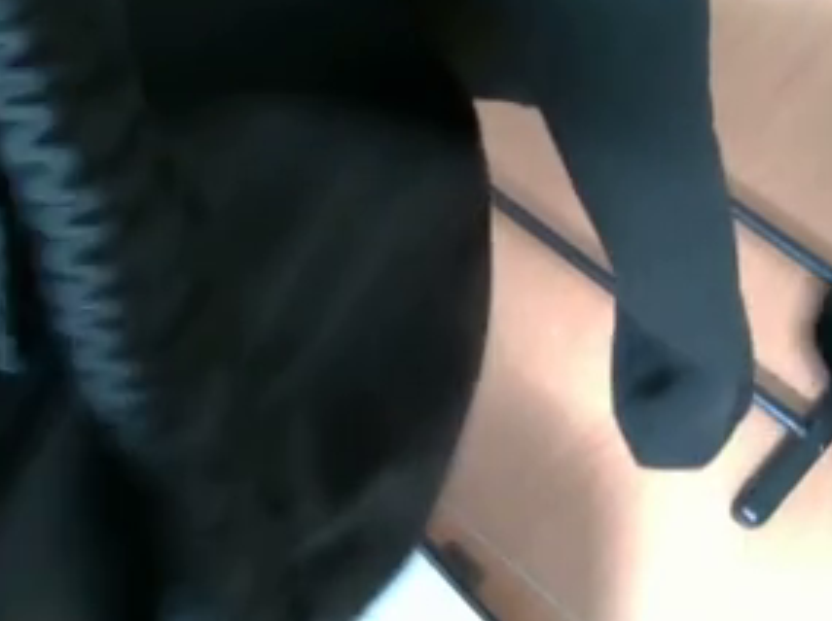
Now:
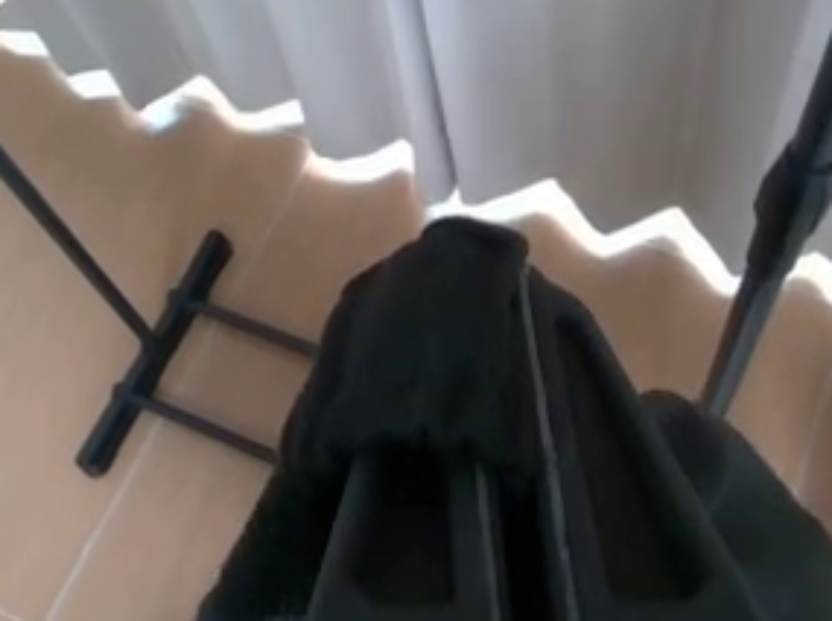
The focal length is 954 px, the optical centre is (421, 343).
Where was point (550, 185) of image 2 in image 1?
out of view
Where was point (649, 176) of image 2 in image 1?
out of view
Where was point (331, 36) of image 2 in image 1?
out of view
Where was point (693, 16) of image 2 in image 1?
out of view
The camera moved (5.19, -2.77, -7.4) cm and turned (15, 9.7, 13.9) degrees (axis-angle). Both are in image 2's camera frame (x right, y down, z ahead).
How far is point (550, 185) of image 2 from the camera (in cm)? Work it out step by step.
In image 1: out of view, so can't triangulate
Depth: about 136.4 cm
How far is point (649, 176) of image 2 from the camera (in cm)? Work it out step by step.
In image 1: out of view, so can't triangulate
Depth: about 124.2 cm
